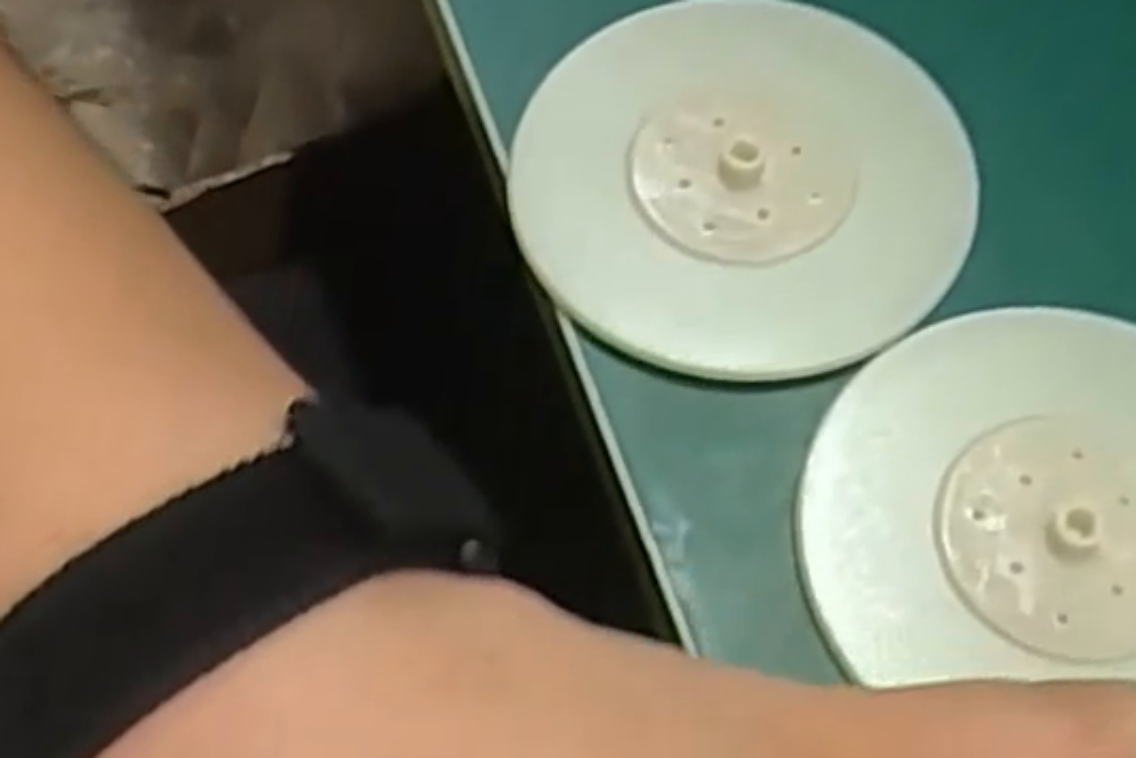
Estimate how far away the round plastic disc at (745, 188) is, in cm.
25.3
